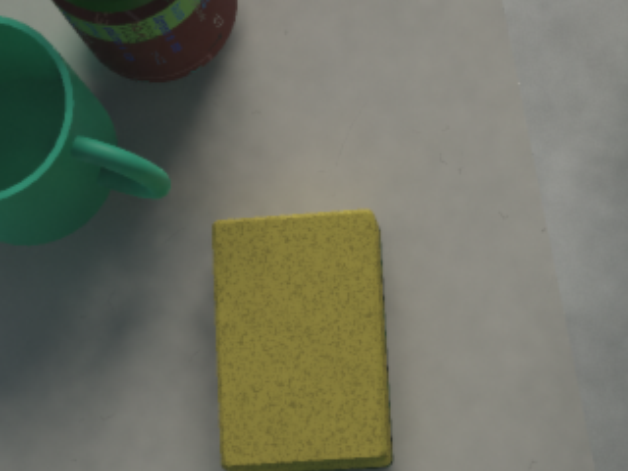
The mug at column 2, row 128 and the sponge at column 301, row 344 sit about 6.9 inches from each other.
Going straight from pixel column 63, row 165 to pixel column 464, row 167 covers 6.8 inches.
The camera sees pixel column 281, row 267 at a depth of 29.9 inches.
Straight-line distance, pixel column 97, row 34 to pixel column 358, row 254: 5.6 inches.
The mug at column 2, row 128 is at a depth of 32.2 inches.
In this image, the depth of pixel column 20, row 187 is roughly 28.8 inches.
Straight-line distance, pixel column 281, row 267 to pixel column 360, row 297: 1.4 inches.
